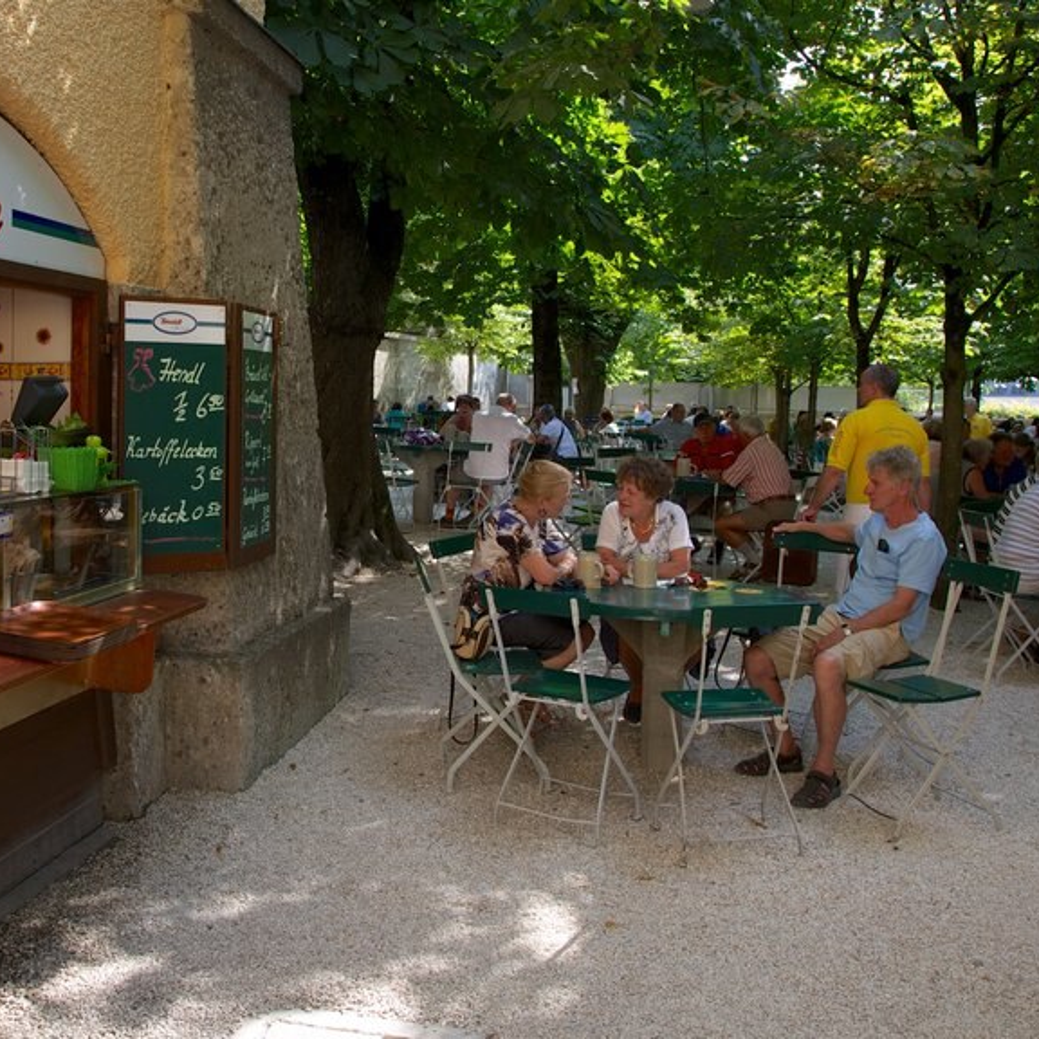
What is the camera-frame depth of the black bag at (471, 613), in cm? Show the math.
Edges: (474, 576), (466, 661)
Actual span across the line of sight: about 37.4 cm
Span in the image = sqrt((474 - 466)^2 + (661 - 576)^2) = 85 px
Focal length: about 1280 px
Depth = focal length * actual span / span in the image = 1280 * 37.4 / 85 = 563.2 cm
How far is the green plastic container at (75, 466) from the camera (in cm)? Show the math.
Edges: (48, 468), (102, 468)
Actual span across the line of sight: about 19.1 cm
Span in the image = 102 - 48 = 54 px
Depth = focal length * actual span / span in the image = 1280 * 19.1 / 54 = 452.7 cm
